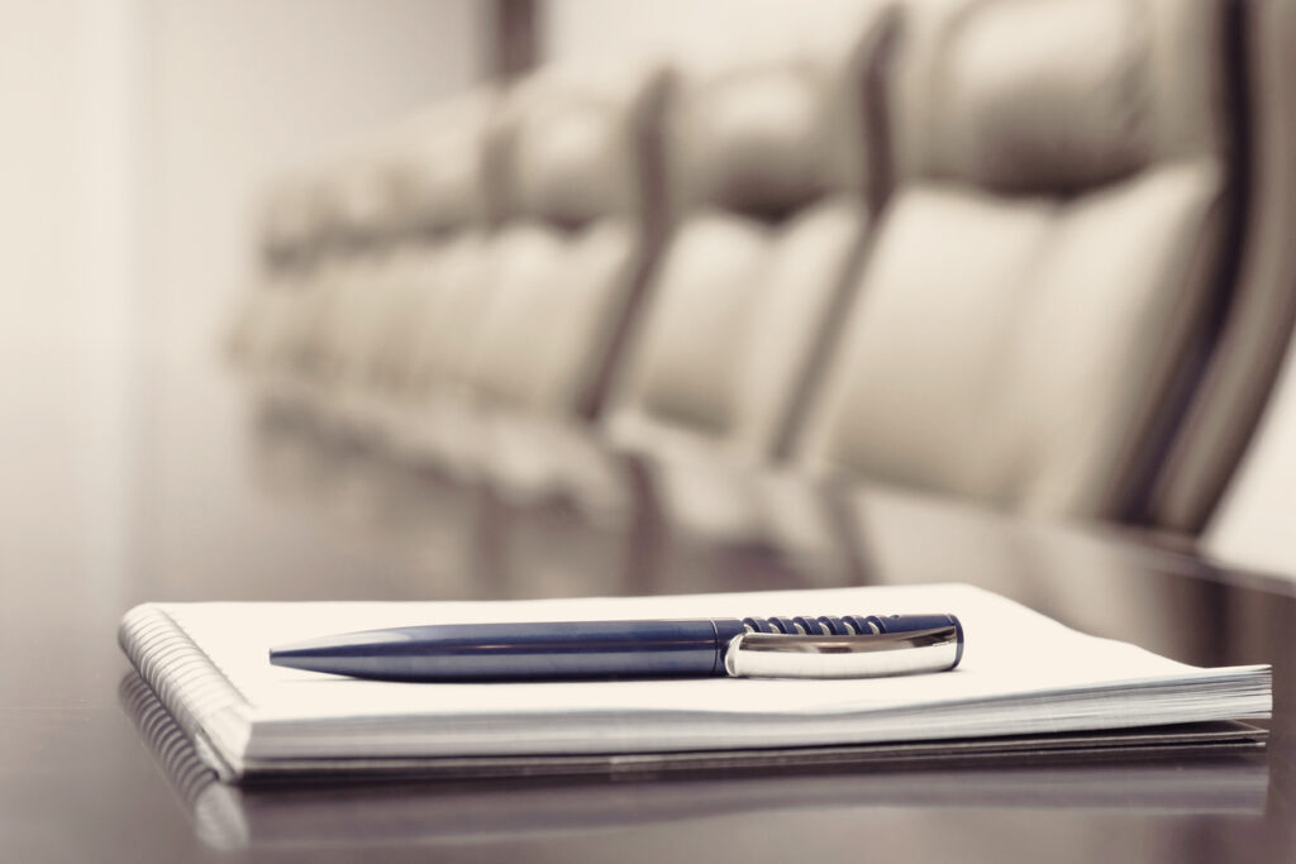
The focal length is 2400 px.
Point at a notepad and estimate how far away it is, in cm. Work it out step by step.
Pixel: (648, 716)
Endpoints: (151, 686), (1271, 686)
Size in pixels = 1271 - 151 = 1120 px
Real size ≈ 22.3 cm
Depth = focal length · real size / size in pixels = 2400 · 22.3 / 1120 = 47.8 cm
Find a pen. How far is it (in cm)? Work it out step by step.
Pixel: (638, 650)
Endpoints: (270, 655), (959, 645)
Size in pixels = √((959 - 270)² + (655 - 645)²) = 689 px
Real size ≈ 13.9 cm
Depth = focal length · real size / size in pixels = 2400 · 13.9 / 689 = 48.4 cm
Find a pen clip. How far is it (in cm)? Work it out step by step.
Pixel: (844, 654)
Endpoints: (724, 657), (961, 649)
Size in pixels = √((961 - 724)² + (657 - 649)²) = 237 px
Real size ≈ 4.9 cm
Depth = focal length · real size / size in pixels = 2400 · 4.9 / 237 = 49.6 cm
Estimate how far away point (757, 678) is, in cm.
49.7
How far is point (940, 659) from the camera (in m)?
0.504
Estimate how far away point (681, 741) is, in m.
0.462
